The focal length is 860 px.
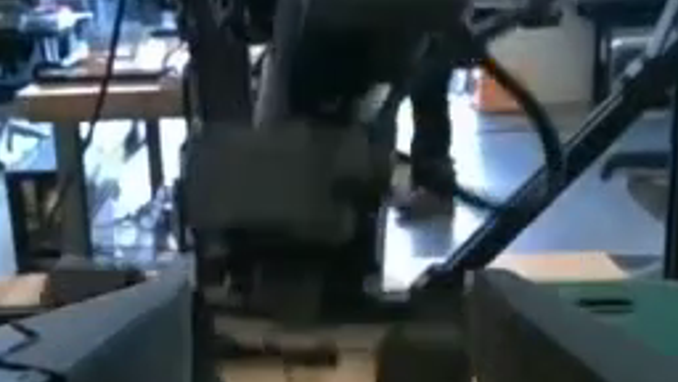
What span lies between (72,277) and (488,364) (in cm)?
24.0

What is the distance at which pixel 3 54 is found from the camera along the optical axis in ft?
11.654

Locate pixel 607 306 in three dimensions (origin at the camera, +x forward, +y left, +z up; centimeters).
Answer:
(61.3, -18.2, -7.9)

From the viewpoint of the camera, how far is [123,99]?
1.895 meters

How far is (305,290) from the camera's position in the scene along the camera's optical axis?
0.971 ft

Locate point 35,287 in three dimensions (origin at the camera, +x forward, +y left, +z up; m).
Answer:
(0.785, 0.286, -0.091)

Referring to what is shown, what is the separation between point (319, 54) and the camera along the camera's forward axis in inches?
11.51

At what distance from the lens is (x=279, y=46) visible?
0.324m

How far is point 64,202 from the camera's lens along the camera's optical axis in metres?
1.989

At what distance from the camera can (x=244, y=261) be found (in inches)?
11.43

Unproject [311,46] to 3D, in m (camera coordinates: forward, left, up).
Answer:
(0.289, 0.010, 0.049)

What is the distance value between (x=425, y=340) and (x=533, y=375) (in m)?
0.201

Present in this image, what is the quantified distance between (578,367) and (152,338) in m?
0.041

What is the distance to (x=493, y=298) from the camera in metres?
0.098

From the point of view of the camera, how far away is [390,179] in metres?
0.264
